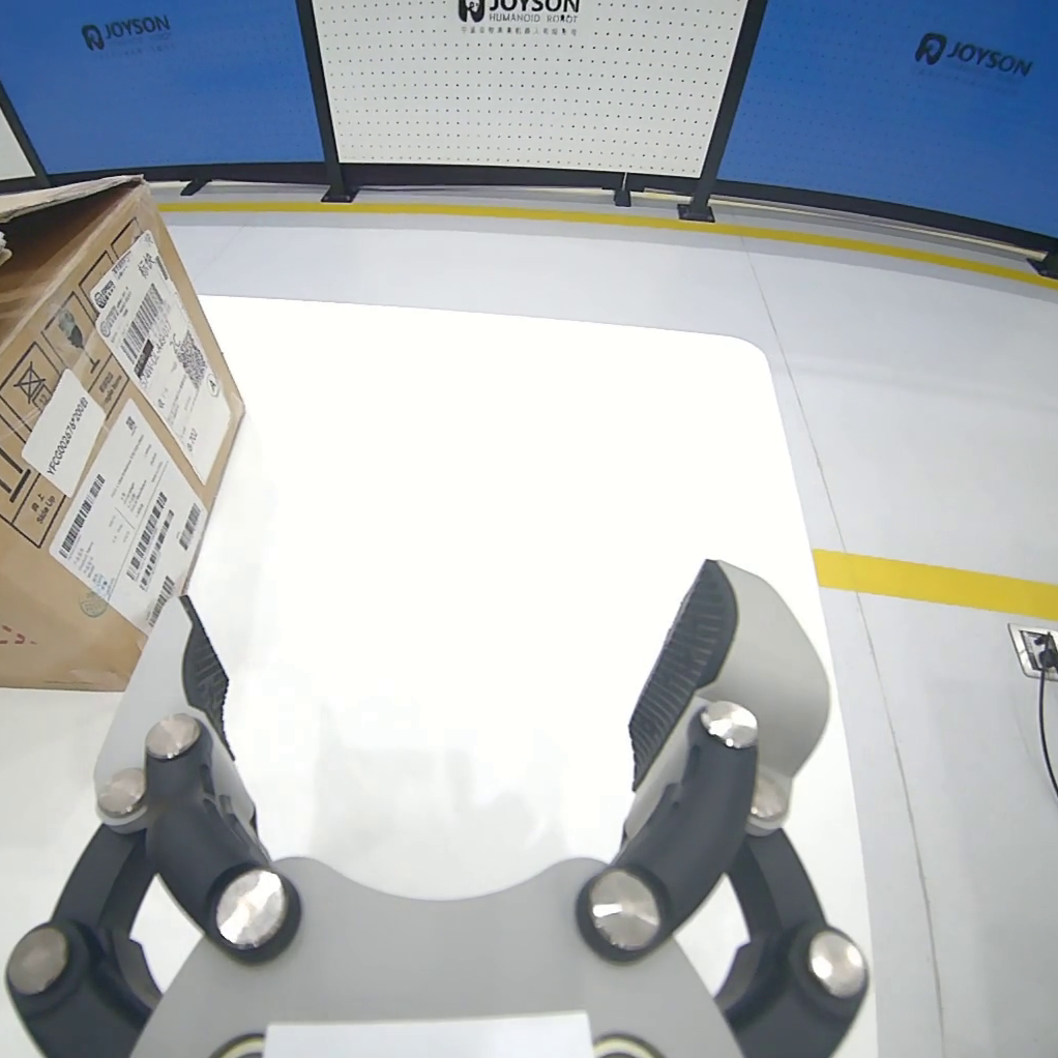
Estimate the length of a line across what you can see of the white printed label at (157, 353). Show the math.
Actual size ≈ 13.3 cm
Opposite edges: (116, 262), (210, 469)
Size in pixels = √((210 − 116)² + (469 − 262)²) = 227 px
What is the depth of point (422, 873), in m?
0.225
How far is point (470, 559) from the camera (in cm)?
31.5
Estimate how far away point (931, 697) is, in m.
0.903
